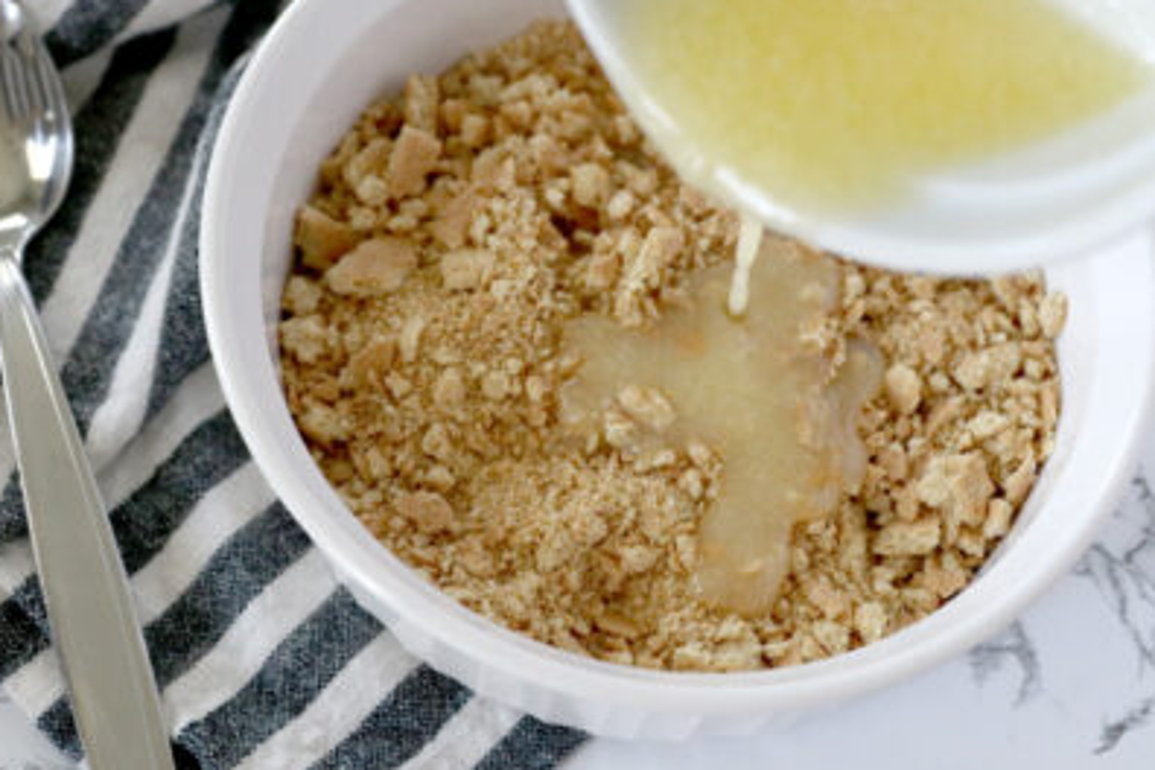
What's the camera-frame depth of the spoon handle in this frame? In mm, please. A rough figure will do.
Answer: Roughly 552 mm.
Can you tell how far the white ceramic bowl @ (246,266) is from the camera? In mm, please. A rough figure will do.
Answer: I'd say 538 mm.
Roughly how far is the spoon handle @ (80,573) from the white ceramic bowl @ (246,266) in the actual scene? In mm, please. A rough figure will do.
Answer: I get 68 mm.
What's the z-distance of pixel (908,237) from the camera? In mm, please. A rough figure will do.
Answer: It's roughly 473 mm from the lens.
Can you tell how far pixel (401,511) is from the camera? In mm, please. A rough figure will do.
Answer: It's roughly 538 mm from the lens.
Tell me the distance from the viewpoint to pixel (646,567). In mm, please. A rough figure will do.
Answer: It's roughly 537 mm from the lens.
